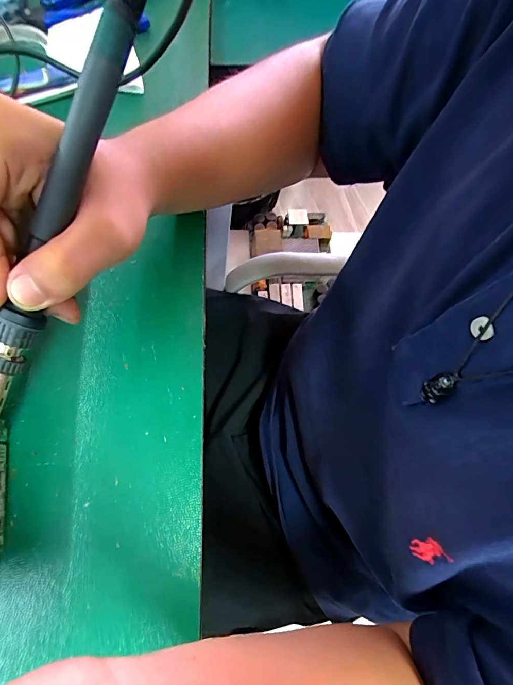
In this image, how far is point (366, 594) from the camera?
1.087 feet

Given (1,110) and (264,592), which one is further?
(264,592)

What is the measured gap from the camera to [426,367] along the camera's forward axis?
0.22 m

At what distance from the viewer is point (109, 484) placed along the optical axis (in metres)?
0.20

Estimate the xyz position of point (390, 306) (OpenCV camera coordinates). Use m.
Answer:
(0.084, -0.017, 0.255)

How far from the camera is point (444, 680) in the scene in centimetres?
17.5

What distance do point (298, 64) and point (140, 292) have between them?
0.22 meters

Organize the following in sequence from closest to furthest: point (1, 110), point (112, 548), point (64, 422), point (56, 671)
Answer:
1. point (56, 671)
2. point (1, 110)
3. point (112, 548)
4. point (64, 422)

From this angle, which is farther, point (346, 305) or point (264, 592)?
point (264, 592)

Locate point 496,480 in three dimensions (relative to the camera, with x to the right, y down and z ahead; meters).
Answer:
(0.109, 0.068, 0.168)

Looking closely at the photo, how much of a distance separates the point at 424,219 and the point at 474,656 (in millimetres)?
248

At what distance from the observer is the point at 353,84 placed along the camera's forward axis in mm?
311

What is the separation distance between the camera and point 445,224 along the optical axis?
0.749 ft

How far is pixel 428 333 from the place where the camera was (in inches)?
8.63

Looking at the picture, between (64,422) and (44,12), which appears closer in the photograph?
(64,422)

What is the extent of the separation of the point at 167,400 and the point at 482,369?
177 millimetres

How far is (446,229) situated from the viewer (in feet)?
0.74

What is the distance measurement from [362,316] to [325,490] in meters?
0.15

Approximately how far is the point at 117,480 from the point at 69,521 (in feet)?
0.13

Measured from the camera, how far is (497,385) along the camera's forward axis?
0.18 m

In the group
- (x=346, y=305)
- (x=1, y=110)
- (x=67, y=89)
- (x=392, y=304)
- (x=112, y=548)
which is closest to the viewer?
(x=1, y=110)

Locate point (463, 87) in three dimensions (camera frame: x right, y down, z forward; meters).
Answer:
(0.108, -0.130, 0.244)

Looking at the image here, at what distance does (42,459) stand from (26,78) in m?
0.32
